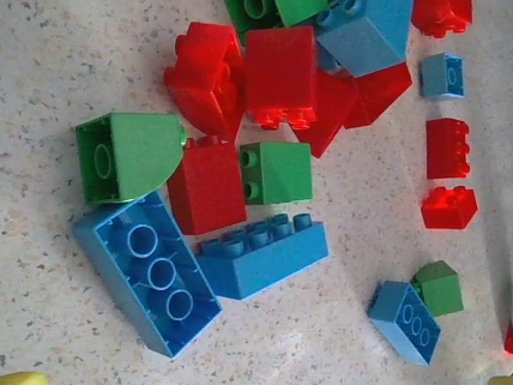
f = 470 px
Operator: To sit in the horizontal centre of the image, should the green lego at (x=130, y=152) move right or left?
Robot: right
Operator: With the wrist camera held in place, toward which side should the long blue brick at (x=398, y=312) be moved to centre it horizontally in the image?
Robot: left
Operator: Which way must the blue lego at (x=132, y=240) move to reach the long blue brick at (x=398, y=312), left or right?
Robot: right
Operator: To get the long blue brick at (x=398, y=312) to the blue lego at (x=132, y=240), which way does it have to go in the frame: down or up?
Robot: up
